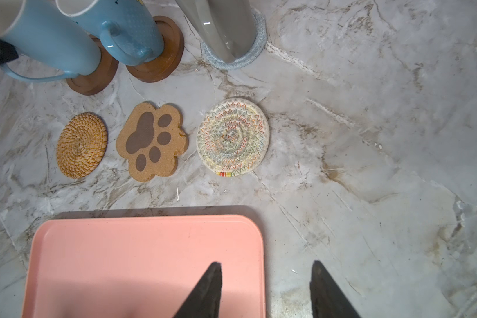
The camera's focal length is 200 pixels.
The lateral shift required before the jaws line up with the grey-blue coaster near (256,48) is 0.016 m left.
In the eye-in-hand camera, the up/down gap between the gripper's aim and the grey-blue coaster near (256,48) is 0.097 m up.
The forward distance from the fingertips along the gripper's pointing direction to the grey-blue coaster near (256,48) is 0.259 m.
